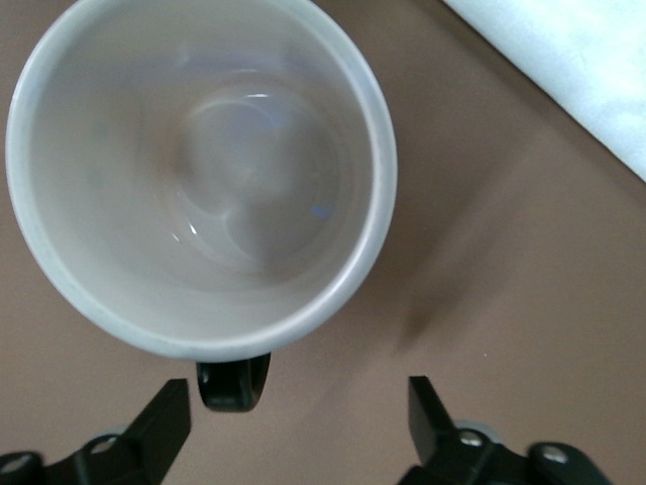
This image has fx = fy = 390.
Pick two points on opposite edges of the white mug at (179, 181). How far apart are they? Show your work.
True span ≈ 9.5 cm
Edge pixels: (7, 181), (397, 181)
Span in pixels = 397 − 7 = 390 px
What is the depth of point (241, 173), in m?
0.18
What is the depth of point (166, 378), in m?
0.19
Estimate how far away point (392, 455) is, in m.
0.20
